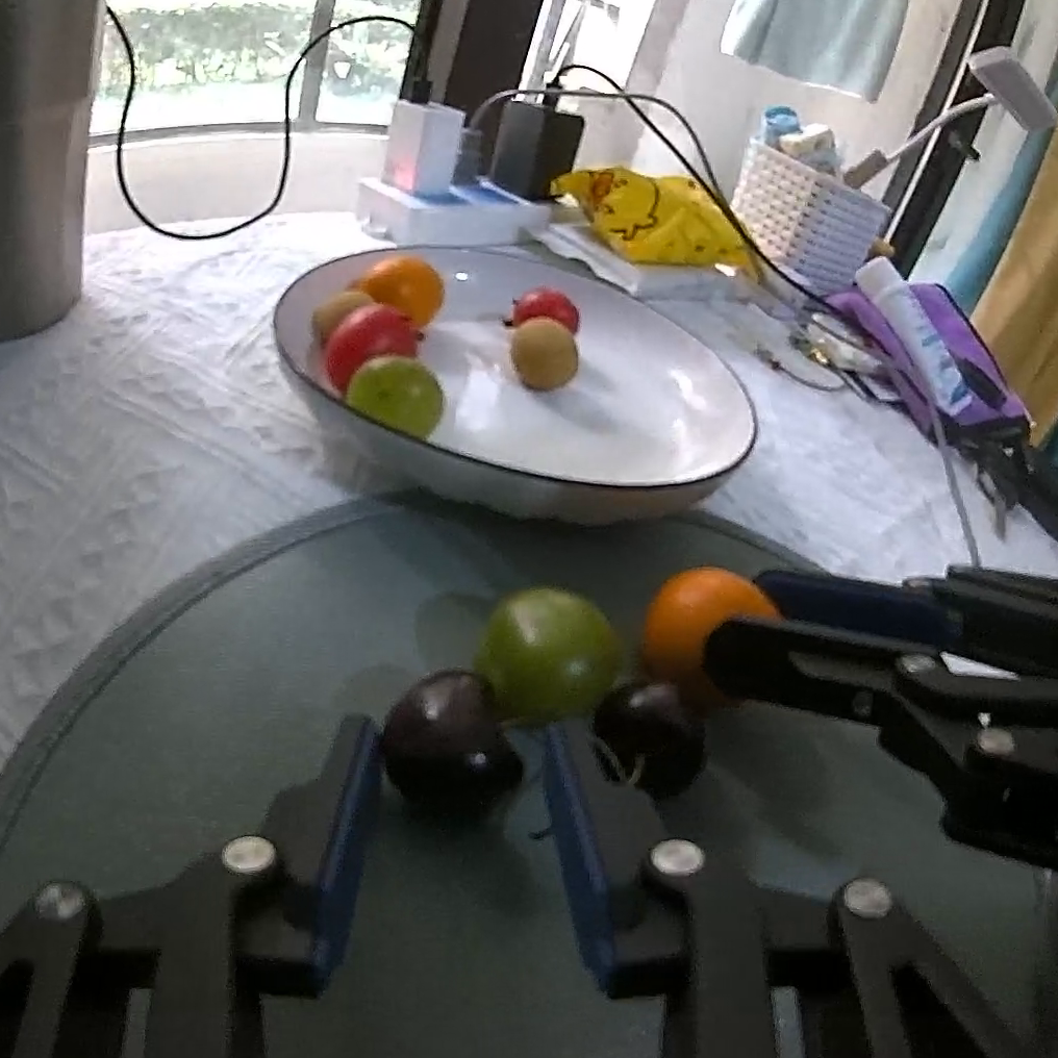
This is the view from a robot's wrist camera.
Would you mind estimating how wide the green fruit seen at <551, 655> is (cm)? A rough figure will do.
3 cm.
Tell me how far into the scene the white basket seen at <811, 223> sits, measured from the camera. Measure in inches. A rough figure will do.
14 in.
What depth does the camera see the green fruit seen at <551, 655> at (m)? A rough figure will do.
0.13 m.
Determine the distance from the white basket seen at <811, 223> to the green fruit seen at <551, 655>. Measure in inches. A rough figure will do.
17 in.
